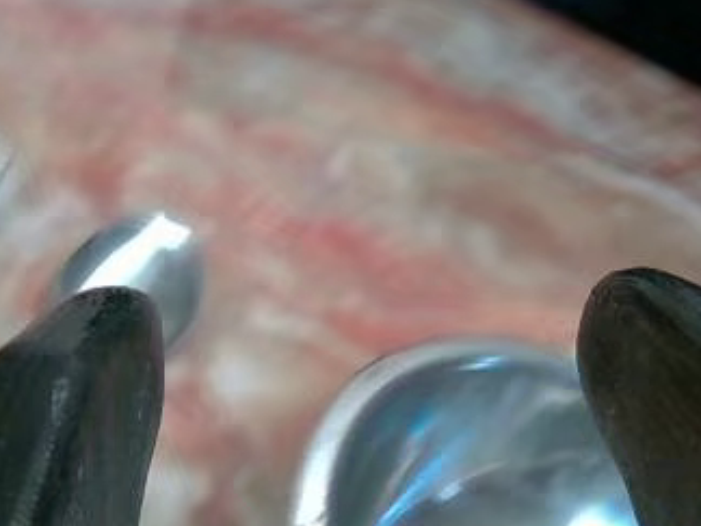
In the depth comparison of the surface at (94, 364) and the surface at (128, 143), the closer one is the surface at (94, 364).
Between the surface at (169, 234) and the surface at (652, 451), the object deeper in the scene is the surface at (169, 234).
The surface at (44, 414) has a depth from the camera of 7 cm.
The camera sees the surface at (178, 397) at a depth of 23 cm.
From the lens, the surface at (593, 390) is about 10 cm away.
Taking depth into account, the surface at (169, 234) and the surface at (44, 414) are 18 cm apart.
